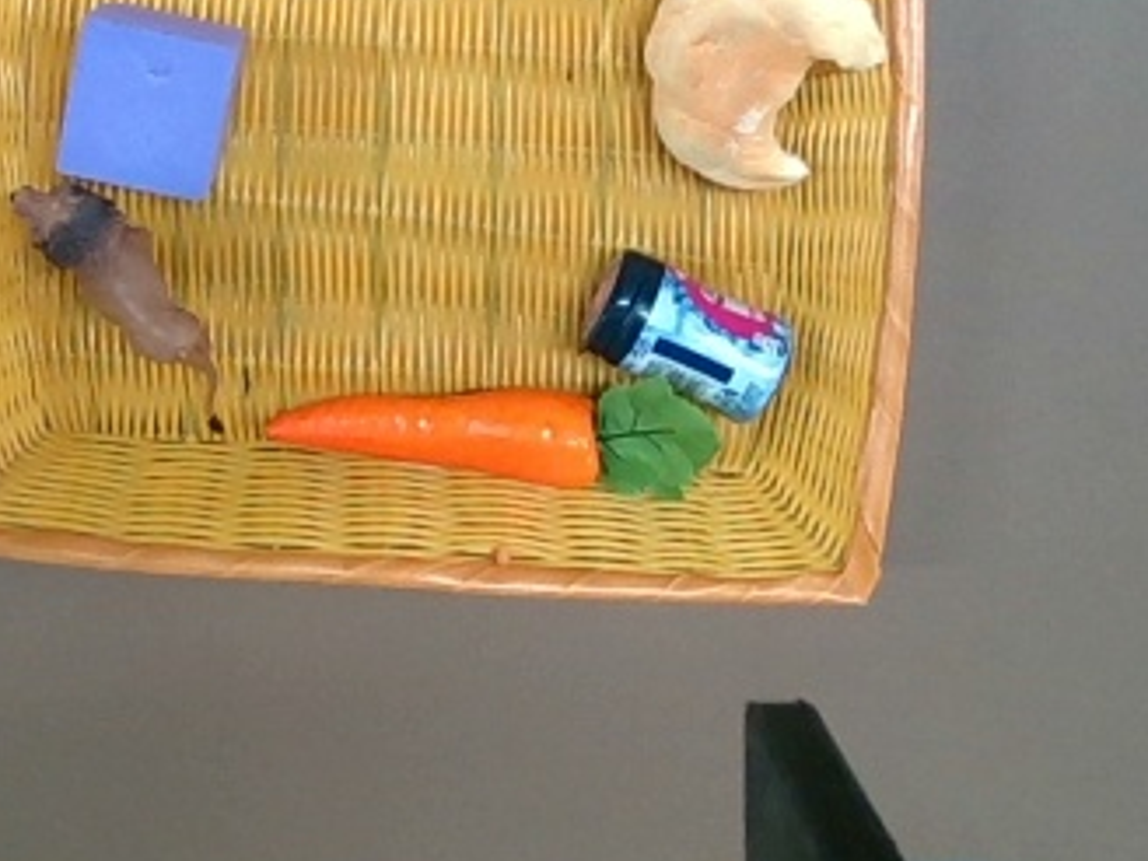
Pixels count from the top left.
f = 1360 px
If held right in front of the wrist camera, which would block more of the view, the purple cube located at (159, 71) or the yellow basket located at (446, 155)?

the yellow basket

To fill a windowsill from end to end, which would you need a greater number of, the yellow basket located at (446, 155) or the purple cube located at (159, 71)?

the purple cube

